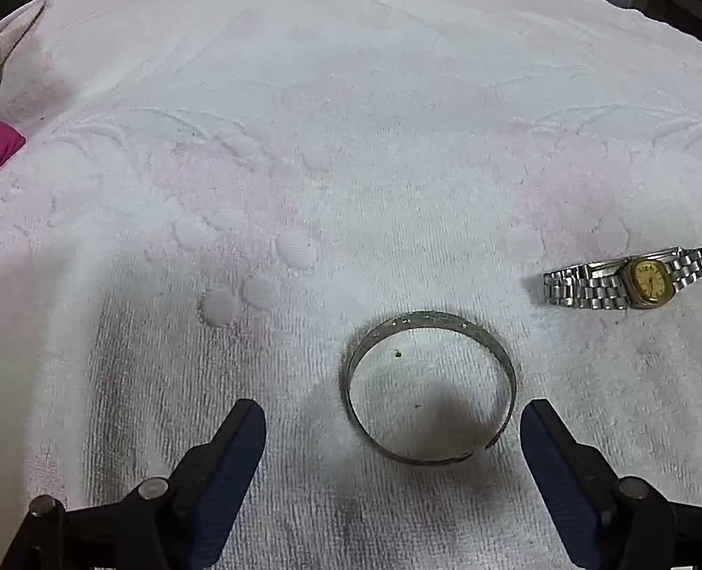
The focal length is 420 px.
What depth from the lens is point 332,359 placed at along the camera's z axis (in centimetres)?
14.8

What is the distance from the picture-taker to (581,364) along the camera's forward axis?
0.140 m

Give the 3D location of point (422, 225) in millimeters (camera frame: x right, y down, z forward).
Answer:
(31, -26, 177)

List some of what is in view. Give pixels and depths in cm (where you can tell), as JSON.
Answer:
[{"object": "wristwatch", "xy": [629, 278], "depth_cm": 15.0}, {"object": "silver cuff bangle", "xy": [430, 386]}]

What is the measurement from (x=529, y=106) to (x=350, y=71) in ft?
0.389

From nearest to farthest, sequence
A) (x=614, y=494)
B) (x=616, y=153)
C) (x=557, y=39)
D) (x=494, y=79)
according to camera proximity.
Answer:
1. (x=614, y=494)
2. (x=616, y=153)
3. (x=494, y=79)
4. (x=557, y=39)

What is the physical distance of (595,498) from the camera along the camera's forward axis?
0.064m

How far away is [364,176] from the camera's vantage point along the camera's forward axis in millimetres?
193

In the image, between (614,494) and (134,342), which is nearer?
(614,494)

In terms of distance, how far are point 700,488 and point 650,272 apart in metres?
0.098

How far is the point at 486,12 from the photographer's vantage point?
318mm

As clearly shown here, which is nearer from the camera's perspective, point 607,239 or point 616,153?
point 607,239

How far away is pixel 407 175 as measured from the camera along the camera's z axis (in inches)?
7.55

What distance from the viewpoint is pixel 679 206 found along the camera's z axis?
0.175 m

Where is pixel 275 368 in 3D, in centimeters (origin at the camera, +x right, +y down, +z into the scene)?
(-2.7, 3.0, 14.6)

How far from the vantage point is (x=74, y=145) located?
0.772 ft

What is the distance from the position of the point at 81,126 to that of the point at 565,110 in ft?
1.128

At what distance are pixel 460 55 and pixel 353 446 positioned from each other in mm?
270
